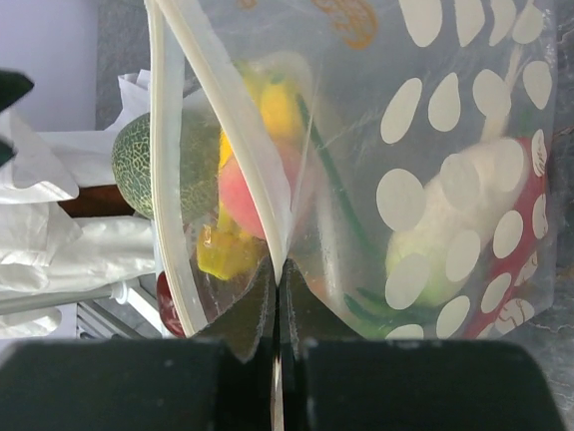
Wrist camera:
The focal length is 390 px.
Quick one: depth of pixel 133,55? Roughly 714 mm
Tell me the distance from the viewpoint to pixel 540,354. Roughly 302 mm
Depth reading at pixel 345,312? Roughly 164 mm
camera to pixel 458,32 longer than camera to pixel 59,193? No
Is pixel 43,233 more distant from the camera than 700 mm? No
How far into the scene is pixel 406,292, counting from the camera? Roughly 184 mm
